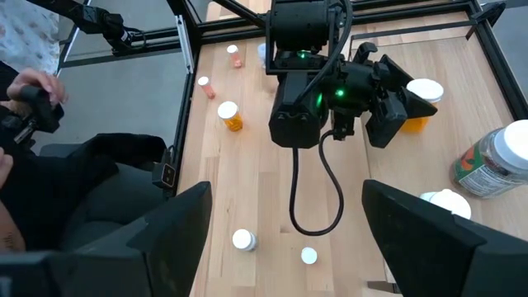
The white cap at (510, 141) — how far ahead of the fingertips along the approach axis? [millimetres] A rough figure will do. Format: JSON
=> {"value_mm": 166}
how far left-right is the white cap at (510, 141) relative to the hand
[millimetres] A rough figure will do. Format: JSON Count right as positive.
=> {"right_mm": 244}
